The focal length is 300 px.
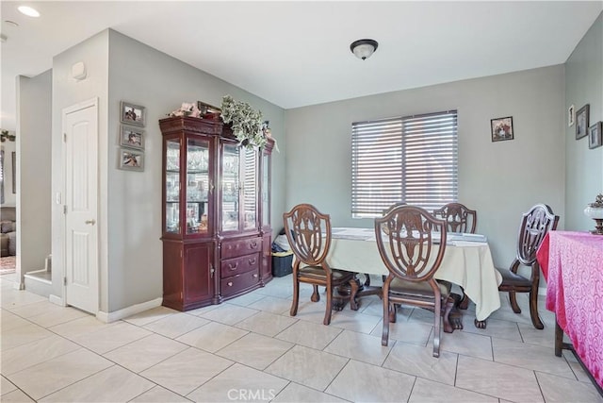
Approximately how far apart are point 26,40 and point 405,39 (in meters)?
3.67

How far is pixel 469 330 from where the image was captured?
8.41ft

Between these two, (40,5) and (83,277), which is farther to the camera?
(83,277)

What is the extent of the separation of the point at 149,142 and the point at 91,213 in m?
0.87

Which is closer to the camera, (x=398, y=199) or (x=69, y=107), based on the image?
(x=69, y=107)

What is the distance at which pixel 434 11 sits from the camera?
2477mm

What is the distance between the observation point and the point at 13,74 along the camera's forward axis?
12.4ft

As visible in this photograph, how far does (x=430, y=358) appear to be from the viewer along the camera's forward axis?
2123 millimetres

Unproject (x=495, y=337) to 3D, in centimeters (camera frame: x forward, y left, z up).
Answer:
(243, -156, -109)

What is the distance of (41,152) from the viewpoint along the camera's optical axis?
398cm

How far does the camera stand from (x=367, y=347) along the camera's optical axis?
7.49ft

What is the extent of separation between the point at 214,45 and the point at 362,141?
96.2 inches

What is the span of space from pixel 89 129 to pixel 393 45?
10.2 feet

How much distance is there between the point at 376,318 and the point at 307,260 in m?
0.85

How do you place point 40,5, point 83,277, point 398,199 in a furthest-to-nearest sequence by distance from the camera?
point 398,199 > point 83,277 > point 40,5

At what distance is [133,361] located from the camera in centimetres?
210

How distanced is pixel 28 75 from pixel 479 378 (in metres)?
5.64

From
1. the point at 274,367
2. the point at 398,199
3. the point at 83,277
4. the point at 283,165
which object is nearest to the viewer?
the point at 274,367

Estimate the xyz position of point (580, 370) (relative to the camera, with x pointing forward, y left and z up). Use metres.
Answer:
(1.94, -1.79, -1.08)

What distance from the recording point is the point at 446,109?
4.00m

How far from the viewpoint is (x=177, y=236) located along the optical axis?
3100mm

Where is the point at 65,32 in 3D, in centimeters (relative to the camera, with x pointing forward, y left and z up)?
(281, 219, 157)

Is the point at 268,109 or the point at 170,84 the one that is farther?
the point at 268,109
